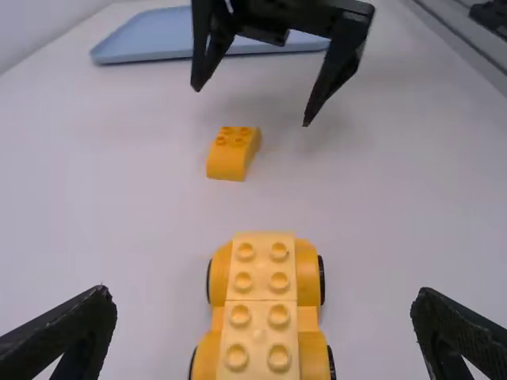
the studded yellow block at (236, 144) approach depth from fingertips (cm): 17.1
